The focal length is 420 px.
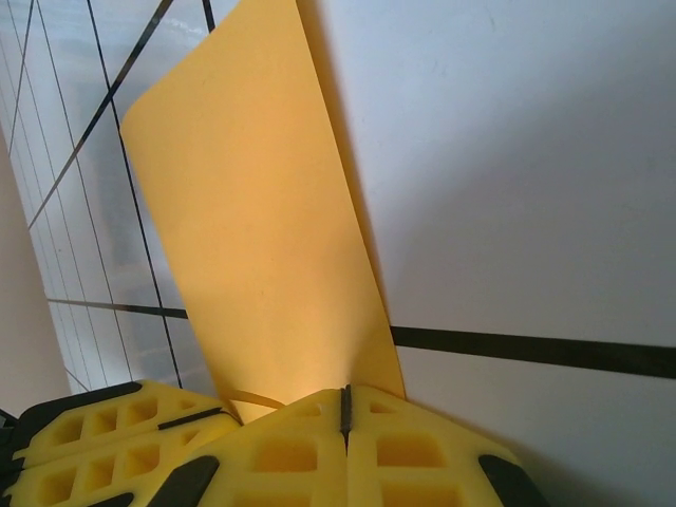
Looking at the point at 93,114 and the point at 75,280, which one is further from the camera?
the point at 75,280

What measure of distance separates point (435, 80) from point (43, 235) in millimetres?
523

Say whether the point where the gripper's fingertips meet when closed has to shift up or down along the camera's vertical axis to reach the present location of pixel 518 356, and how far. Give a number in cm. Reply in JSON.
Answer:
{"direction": "up", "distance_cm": 1.9}

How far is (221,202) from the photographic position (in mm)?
121

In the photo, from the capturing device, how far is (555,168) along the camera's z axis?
0.05 m

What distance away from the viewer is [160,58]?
0.449 feet

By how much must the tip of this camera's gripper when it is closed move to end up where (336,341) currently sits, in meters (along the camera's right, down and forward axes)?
(-0.002, -0.015, 0.003)

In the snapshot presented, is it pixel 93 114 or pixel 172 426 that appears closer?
pixel 172 426

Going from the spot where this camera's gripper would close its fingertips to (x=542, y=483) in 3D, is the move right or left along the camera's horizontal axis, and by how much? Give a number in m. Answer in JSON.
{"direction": "right", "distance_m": 0.030}

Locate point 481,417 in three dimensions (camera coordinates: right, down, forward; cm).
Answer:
(2.5, 2.7, 7.1)

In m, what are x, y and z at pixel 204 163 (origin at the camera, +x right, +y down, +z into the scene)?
(-0.040, -0.028, 0.124)

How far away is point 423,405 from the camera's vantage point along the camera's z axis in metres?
0.08

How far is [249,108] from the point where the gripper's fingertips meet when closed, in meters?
0.07

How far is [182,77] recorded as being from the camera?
0.398ft

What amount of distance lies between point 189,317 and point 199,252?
0.113ft

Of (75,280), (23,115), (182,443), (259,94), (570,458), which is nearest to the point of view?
(570,458)

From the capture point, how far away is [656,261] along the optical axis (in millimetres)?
48

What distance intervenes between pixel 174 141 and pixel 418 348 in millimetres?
104

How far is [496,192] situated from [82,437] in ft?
0.48

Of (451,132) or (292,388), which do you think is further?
(292,388)

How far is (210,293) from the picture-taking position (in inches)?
5.60

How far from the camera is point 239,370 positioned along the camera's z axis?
0.455 ft

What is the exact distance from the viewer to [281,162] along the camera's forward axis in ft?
0.31

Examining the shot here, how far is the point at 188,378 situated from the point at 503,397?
15.3 cm

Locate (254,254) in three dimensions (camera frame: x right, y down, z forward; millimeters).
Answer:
(-23, -1, 114)

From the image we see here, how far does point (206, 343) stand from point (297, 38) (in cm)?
11.2

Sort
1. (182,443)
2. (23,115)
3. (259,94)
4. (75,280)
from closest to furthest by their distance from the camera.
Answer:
(259,94)
(182,443)
(75,280)
(23,115)
